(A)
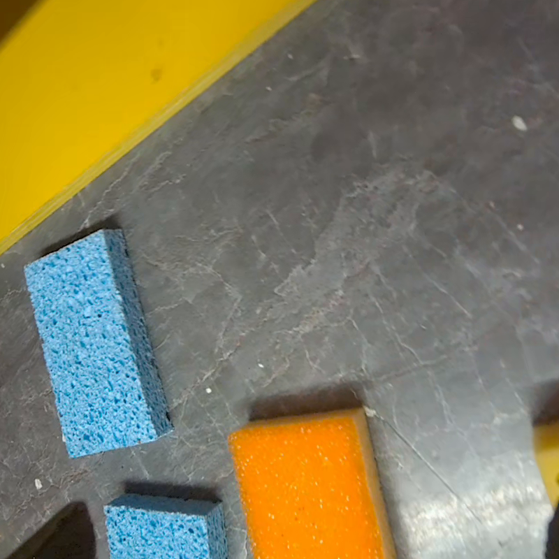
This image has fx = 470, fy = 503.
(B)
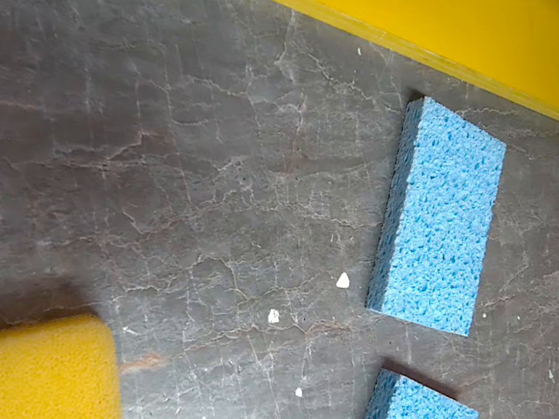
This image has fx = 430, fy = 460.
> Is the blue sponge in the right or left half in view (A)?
Left
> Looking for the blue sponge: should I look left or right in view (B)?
Right
